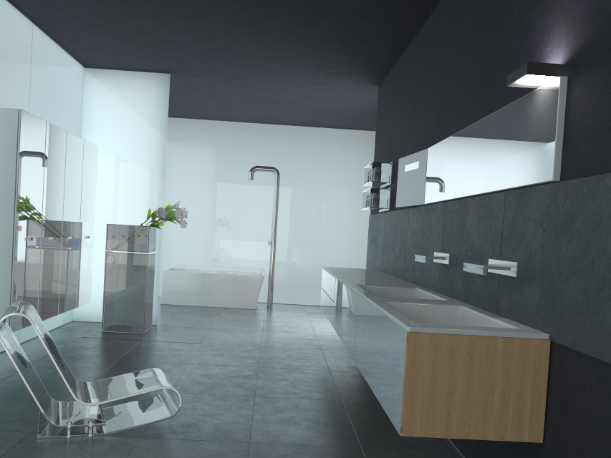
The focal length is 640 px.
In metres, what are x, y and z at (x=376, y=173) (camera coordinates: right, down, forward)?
(0.89, -0.70, 8.04)

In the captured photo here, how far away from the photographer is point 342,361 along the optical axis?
762 centimetres

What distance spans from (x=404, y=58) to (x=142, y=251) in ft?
14.0

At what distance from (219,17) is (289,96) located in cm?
385

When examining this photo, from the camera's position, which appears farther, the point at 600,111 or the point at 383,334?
the point at 383,334

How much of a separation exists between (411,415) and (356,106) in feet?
28.1

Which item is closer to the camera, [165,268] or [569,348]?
[569,348]

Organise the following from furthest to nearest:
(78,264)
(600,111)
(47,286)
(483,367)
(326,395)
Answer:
1. (78,264)
2. (47,286)
3. (326,395)
4. (483,367)
5. (600,111)

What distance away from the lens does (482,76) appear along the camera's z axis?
4672mm

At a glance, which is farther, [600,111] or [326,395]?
[326,395]

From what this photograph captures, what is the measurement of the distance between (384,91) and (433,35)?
281 cm

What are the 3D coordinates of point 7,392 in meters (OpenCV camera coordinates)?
(-2.56, 1.41, 5.38)

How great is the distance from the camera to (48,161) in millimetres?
7045

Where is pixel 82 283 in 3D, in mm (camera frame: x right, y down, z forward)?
(-3012, 739, 8499)

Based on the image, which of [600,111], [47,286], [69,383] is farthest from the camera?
[47,286]

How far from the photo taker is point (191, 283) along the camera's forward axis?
12.2 m

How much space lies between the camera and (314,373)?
686 cm

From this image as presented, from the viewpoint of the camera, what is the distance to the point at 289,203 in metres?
13.4

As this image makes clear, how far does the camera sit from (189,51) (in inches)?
327

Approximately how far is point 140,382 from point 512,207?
9.77ft

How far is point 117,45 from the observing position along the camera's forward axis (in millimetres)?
8229

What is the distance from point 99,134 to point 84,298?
249 cm

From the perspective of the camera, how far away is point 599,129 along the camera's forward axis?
2906 mm
